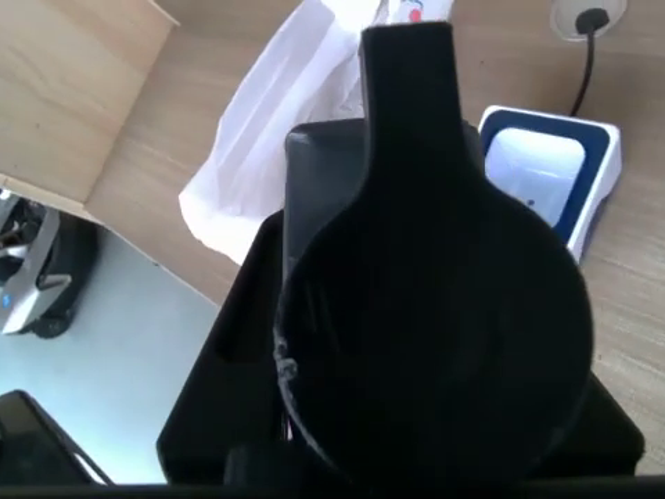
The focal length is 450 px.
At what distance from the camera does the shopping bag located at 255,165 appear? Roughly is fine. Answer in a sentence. In camera coordinates, the shopping bag located at 255,165 has a depth of 47 cm.
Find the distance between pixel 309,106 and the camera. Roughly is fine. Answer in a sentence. The distance from the camera to pixel 309,106 is 48 cm.
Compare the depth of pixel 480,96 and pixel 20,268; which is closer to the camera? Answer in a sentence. Of the two, pixel 480,96 and pixel 20,268, the one nearest the camera is pixel 480,96.
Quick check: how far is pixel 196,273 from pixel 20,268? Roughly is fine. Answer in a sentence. The real-world distance between pixel 196,273 and pixel 20,268 is approximately 150 cm.
